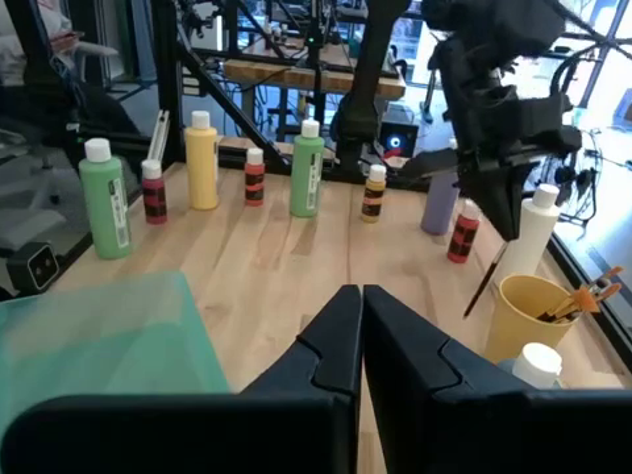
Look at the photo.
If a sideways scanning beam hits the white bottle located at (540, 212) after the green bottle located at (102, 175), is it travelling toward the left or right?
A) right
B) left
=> A
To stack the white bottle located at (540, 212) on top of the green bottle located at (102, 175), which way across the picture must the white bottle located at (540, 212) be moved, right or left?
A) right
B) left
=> B
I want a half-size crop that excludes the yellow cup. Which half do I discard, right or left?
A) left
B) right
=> B
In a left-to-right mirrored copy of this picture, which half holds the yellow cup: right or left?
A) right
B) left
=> B
